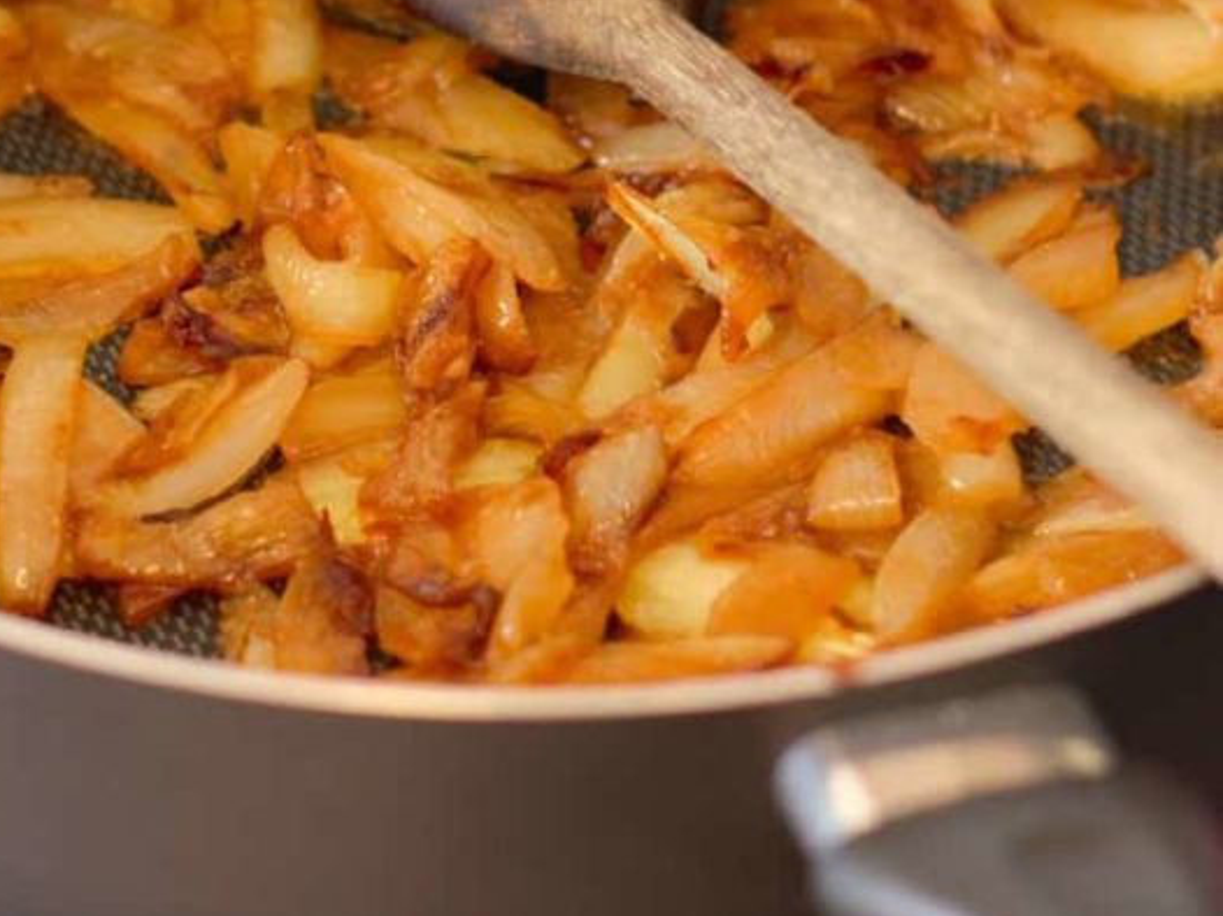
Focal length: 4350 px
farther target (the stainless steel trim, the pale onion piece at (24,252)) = pale onion piece
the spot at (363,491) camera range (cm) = 67.6
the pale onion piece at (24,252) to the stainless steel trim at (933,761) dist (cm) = 23.2
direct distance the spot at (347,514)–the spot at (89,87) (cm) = 12.0
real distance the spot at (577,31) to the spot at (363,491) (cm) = 10.3
